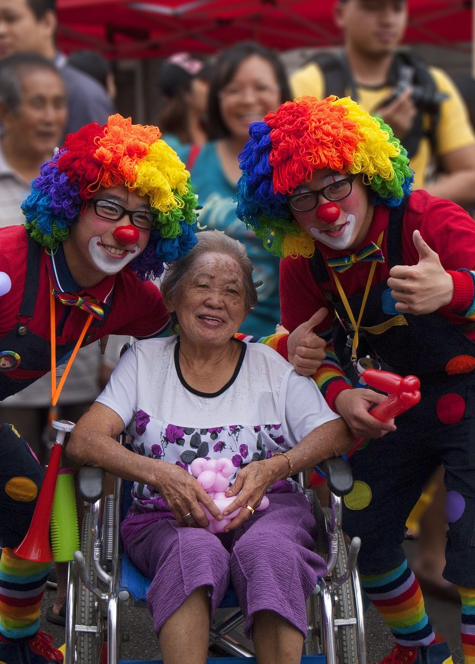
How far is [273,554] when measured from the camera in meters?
2.49

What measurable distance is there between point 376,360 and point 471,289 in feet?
1.88

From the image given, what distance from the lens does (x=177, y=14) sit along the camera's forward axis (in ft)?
27.1

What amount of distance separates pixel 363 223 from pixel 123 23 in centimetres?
701

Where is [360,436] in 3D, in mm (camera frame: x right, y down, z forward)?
(346, 293, 2759)

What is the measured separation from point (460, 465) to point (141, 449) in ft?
2.98

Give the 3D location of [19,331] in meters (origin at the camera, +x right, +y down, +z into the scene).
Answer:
(-0.60, 0.00, 2.70)

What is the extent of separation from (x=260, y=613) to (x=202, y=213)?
1817mm

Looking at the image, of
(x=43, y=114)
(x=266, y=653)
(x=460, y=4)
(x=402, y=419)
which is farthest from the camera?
(x=460, y=4)

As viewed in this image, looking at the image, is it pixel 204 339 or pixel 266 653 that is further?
pixel 204 339

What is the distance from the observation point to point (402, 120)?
3982 mm

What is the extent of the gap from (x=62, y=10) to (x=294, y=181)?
614 cm

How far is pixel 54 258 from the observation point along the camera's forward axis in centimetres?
276

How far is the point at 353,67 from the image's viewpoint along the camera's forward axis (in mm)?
4302

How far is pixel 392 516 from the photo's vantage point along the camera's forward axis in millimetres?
2952

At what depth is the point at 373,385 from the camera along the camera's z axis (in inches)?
104

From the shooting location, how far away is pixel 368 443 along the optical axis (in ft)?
9.67

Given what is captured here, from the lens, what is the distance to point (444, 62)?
426 inches

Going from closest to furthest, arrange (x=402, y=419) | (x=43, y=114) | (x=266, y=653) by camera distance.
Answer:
(x=266, y=653) → (x=402, y=419) → (x=43, y=114)

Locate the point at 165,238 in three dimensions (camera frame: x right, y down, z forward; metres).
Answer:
(-0.21, -0.27, 2.79)

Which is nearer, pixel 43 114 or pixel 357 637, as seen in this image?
pixel 357 637

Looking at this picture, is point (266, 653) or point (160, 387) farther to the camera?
point (160, 387)

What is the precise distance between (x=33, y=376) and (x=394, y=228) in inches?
44.0
